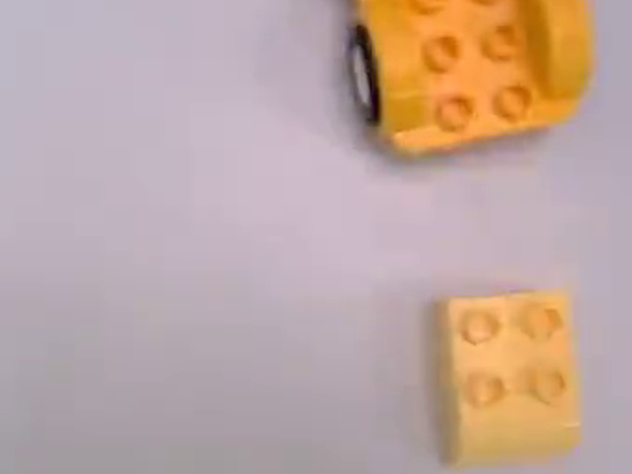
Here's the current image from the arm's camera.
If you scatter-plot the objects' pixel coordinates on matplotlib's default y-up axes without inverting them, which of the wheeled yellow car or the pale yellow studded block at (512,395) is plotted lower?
the wheeled yellow car
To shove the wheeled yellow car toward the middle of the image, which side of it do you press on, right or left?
right
